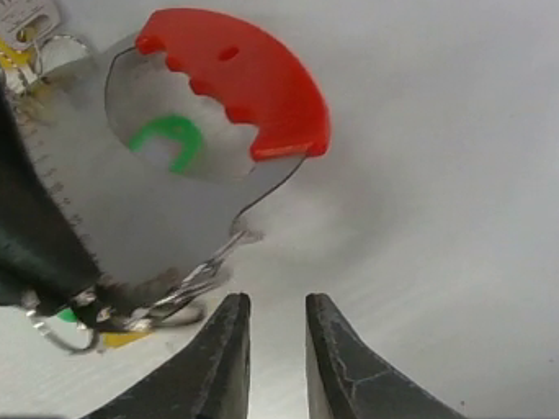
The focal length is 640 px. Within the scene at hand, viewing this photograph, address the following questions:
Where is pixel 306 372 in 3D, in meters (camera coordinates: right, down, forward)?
(0.010, 0.057, 0.223)

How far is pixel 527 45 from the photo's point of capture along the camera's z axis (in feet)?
0.730

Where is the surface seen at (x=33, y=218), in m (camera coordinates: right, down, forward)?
(-0.051, 0.002, 0.133)

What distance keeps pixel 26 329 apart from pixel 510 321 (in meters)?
0.176

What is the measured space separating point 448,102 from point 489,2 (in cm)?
3.8

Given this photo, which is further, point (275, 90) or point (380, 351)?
point (380, 351)

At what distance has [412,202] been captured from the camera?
0.731 ft

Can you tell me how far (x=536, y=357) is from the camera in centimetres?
21.3

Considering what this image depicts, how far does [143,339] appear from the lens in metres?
0.232

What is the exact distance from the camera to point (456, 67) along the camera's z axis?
225 mm

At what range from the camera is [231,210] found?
0.505ft

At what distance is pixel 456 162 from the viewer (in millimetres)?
222

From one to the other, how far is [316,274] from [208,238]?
83 millimetres

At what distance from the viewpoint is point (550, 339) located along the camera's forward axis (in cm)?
21.2

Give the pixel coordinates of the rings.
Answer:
(201, 279)

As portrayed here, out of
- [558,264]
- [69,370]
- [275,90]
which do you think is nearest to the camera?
[275,90]

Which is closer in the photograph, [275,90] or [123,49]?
[275,90]

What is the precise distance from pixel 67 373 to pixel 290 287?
0.090m
